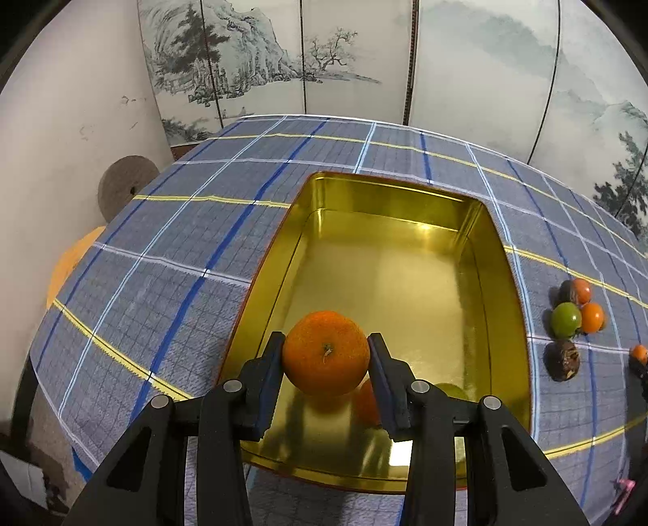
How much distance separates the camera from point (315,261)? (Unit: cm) I'd say 21.8 cm.
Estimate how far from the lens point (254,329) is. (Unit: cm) Close to 15.4 cm.
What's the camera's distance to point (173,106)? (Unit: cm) Looks like 102.6 cm.
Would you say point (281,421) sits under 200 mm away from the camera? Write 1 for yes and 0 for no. 1
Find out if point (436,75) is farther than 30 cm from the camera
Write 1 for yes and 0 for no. 1
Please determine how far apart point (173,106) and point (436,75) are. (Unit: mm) That's roughly 1398 mm.
